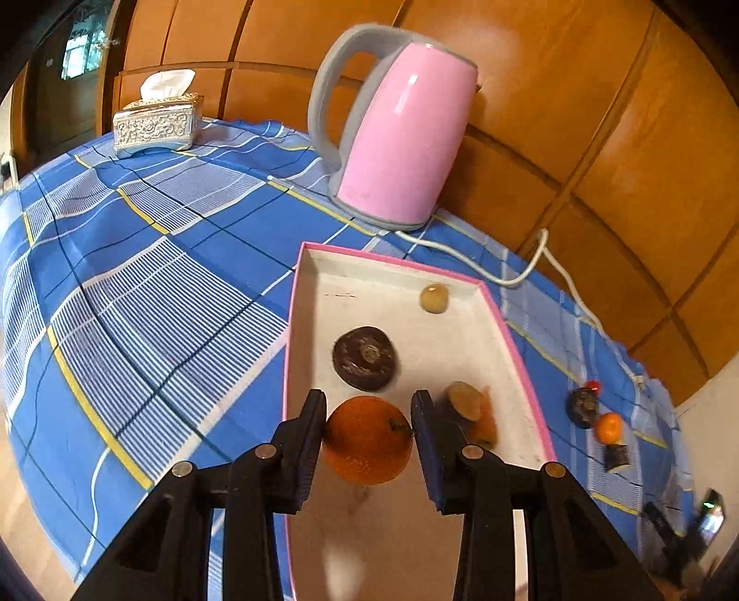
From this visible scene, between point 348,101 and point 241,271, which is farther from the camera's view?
point 348,101

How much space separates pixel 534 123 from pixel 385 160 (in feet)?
0.954

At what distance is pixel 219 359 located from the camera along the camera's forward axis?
17.1 centimetres

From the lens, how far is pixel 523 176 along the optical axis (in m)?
0.384

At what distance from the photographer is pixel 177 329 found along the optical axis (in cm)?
17.3

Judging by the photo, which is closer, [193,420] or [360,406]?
[360,406]

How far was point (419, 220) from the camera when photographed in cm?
34.6

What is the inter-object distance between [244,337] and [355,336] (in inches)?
3.14

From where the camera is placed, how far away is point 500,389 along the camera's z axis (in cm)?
22.7

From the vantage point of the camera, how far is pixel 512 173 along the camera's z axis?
1.276 ft

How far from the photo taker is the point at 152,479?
10.6 centimetres

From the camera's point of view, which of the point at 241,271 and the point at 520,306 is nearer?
the point at 241,271

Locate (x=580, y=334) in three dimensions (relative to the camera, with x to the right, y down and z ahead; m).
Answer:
(0.359, 0.022, 0.380)

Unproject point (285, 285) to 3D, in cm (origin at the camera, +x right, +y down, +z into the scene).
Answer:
(-7.0, -3.1, 23.3)

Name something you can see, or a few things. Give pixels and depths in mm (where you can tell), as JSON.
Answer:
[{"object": "silver embossed tissue box", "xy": [157, 125]}, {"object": "small pale yellow ball", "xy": [434, 298], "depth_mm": 254}, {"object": "round orange fruit", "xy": [368, 439], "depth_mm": 98}, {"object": "blue checked cloth", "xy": [162, 278], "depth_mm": 195}, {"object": "grey handle", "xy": [325, 94], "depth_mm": 225}, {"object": "pale stem scar", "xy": [369, 354], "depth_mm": 182}]

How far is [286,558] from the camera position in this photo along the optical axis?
0.106 metres

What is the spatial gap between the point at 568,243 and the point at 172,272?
58.7cm

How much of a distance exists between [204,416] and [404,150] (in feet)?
0.999
